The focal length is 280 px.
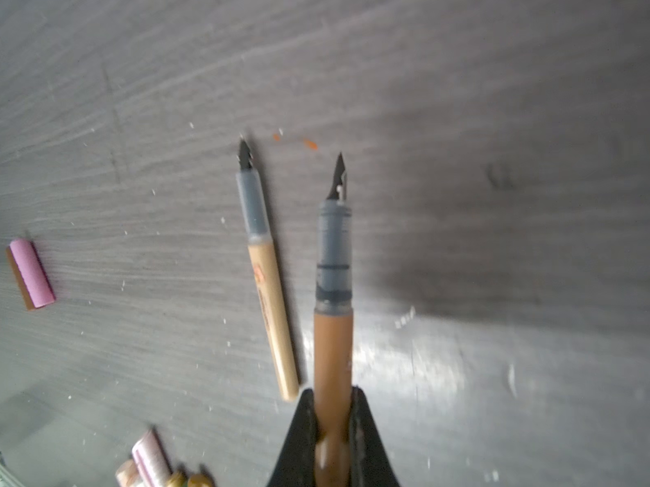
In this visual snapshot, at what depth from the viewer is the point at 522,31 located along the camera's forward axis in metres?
0.079

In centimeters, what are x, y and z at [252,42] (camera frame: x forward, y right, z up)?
(11.7, -3.0, 7.9)

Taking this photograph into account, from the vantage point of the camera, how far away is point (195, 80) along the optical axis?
0.134 metres

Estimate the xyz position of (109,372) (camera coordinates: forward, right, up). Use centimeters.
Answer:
(24.8, -19.0, -10.7)

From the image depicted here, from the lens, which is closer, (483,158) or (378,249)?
(483,158)

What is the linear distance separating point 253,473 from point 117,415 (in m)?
0.164

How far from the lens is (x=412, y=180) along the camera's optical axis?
0.101m

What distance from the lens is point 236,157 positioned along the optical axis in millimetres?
133

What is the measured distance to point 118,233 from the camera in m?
0.192

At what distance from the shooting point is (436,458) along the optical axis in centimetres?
12.3

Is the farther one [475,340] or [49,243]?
[49,243]

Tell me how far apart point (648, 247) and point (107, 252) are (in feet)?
0.925

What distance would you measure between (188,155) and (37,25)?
0.141 metres

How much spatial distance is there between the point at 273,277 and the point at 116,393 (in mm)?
232

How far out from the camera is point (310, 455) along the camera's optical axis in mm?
66

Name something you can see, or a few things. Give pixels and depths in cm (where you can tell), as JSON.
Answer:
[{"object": "tan pen", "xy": [272, 321], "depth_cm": 13.4}, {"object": "brown pen", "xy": [334, 345]}]

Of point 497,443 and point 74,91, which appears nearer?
point 497,443

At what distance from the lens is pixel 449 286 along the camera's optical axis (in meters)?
0.104
